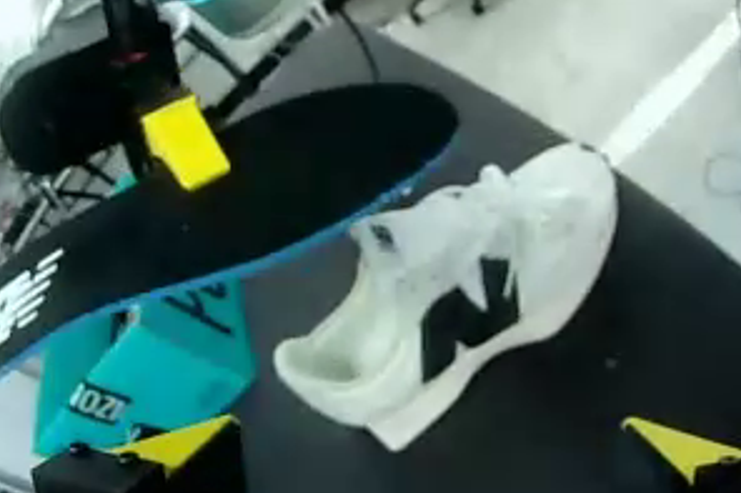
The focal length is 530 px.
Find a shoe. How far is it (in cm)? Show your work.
Position in the image: (476, 274)
Opposite edges: (298, 397), (606, 165)
Apparent size = sqrt((606 - 298)**2 + (397 - 165)**2) = 386 px
Real size ~ 28.2 cm
Distance = focal length * real size / apparent size = 530 * 28.2 / 386 = 38.7 cm
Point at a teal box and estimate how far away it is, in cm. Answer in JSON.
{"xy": [176, 369], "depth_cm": 48.7}
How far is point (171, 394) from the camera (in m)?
0.500
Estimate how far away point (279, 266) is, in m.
0.632
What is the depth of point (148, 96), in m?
0.212
